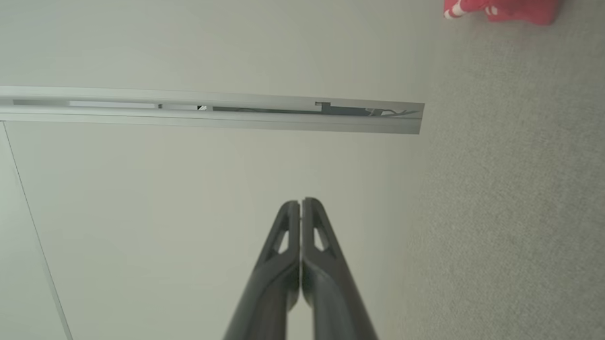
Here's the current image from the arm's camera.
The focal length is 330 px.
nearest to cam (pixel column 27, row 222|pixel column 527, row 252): pixel column 527, row 252
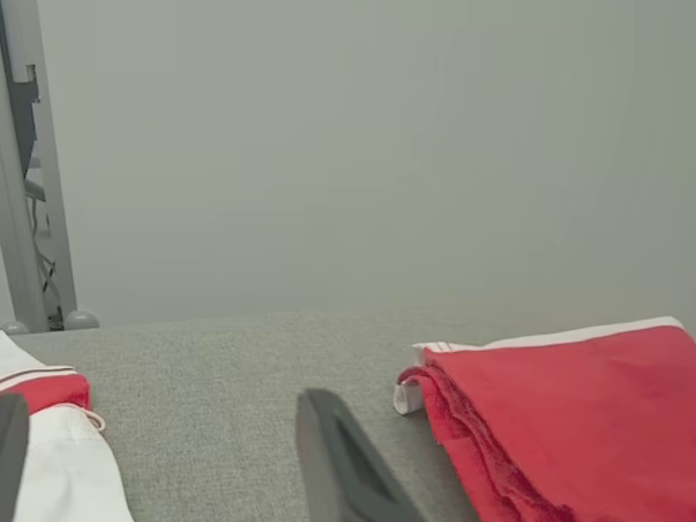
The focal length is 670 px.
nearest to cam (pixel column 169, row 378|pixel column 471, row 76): pixel column 169, row 378
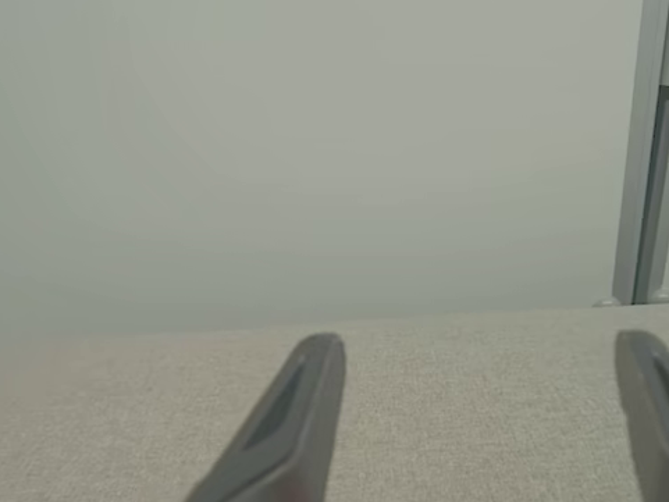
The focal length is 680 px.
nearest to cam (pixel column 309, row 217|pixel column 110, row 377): pixel column 110, row 377
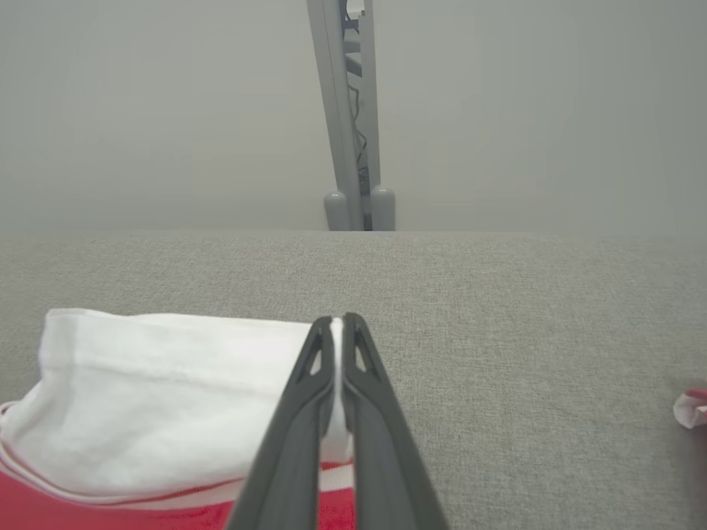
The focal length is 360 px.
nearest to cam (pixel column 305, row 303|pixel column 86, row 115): pixel column 305, row 303
